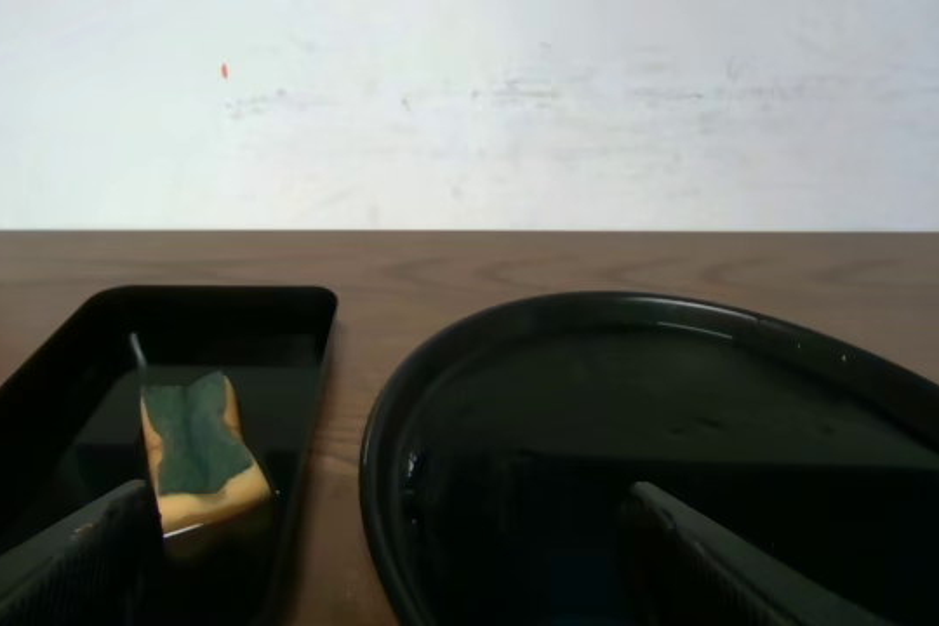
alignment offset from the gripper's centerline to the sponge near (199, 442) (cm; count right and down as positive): -10.0, 12.0
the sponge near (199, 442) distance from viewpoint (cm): 29.8
